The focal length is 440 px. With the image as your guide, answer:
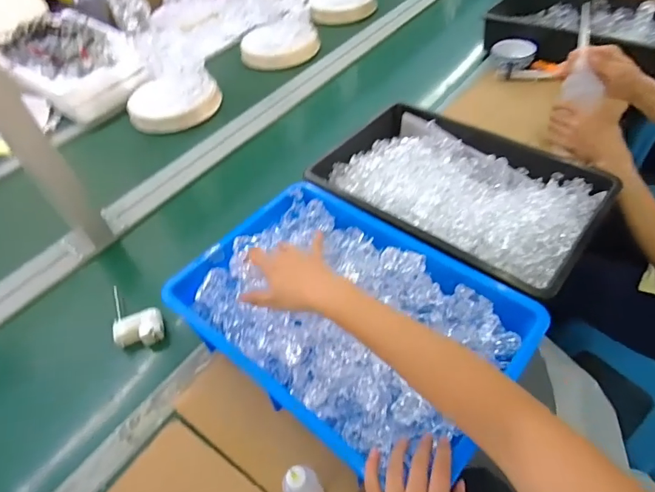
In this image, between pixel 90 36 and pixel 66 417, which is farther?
pixel 90 36

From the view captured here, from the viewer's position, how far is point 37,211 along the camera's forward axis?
111.5 cm

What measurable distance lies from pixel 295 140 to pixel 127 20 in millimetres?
532

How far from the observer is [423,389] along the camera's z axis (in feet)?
1.284

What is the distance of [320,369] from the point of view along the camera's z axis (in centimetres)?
50.1

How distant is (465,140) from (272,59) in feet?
2.128

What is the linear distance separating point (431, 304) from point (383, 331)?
14.6cm

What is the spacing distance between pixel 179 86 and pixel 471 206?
0.738m

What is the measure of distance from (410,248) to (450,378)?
258 millimetres

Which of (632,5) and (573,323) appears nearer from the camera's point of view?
(573,323)

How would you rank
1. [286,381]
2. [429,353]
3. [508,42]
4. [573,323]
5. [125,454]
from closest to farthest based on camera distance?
[429,353] → [286,381] → [125,454] → [573,323] → [508,42]

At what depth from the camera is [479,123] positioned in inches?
40.97

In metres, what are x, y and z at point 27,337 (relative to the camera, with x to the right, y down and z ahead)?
(-0.504, 0.154, 0.772)

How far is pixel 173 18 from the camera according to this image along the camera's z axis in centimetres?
132.4

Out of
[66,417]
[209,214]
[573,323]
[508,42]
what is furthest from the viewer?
[209,214]

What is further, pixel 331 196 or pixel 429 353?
pixel 331 196

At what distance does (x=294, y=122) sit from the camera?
1285mm

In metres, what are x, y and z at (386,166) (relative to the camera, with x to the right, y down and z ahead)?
(0.098, -0.131, 0.723)

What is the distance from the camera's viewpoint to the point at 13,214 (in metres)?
1.073

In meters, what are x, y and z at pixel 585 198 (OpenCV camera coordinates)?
(0.384, -0.070, 0.641)

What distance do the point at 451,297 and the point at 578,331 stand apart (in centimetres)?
51.3

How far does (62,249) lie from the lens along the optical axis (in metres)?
0.798

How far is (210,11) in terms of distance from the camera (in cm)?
141.5
